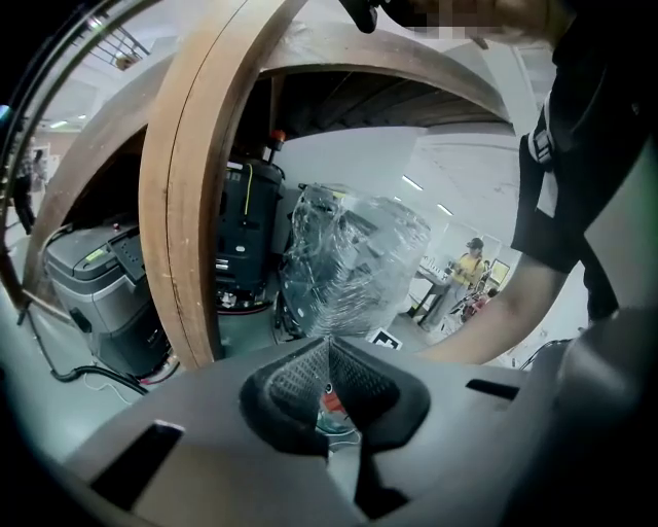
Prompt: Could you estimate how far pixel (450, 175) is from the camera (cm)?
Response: Somewhere near 253.8 cm.

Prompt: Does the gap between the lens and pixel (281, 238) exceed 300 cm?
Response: No

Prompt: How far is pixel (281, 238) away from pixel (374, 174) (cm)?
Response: roughly 151.5 cm

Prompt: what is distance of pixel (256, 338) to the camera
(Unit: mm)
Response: It's roughly 1032 mm from the lens.

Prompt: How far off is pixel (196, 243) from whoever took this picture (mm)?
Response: Roughly 287 mm from the viewpoint.

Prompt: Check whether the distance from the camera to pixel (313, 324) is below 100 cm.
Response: Yes

